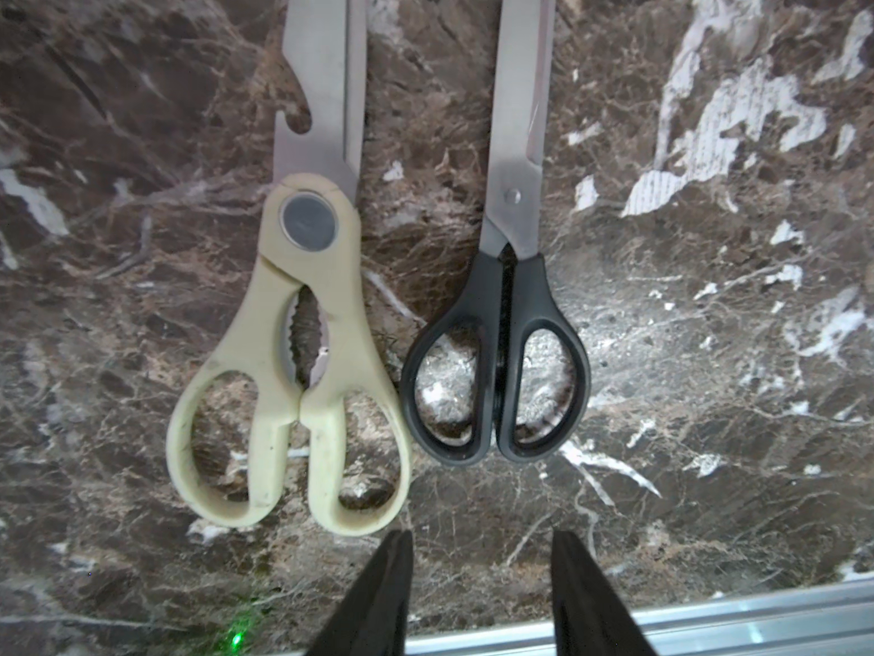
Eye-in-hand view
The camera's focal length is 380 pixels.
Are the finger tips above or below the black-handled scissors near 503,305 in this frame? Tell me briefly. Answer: In the frame, the finger tips are below the black-handled scissors near 503,305.
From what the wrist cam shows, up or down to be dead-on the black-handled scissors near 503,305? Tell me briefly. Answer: Up, as the camera sees it.
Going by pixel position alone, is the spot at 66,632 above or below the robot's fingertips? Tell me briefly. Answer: In the photo, the spot at 66,632 is below the robot's fingertips.
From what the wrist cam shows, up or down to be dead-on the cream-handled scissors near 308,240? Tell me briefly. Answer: Up, as the camera sees it.
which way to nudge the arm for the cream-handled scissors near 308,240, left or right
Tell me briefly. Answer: Left, that's it.
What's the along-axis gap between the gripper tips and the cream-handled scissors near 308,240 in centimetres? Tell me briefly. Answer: Approx. 4.3 centimeters.
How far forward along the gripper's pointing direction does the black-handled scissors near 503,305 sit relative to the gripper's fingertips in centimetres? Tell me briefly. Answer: Looks like 5.3 centimeters.
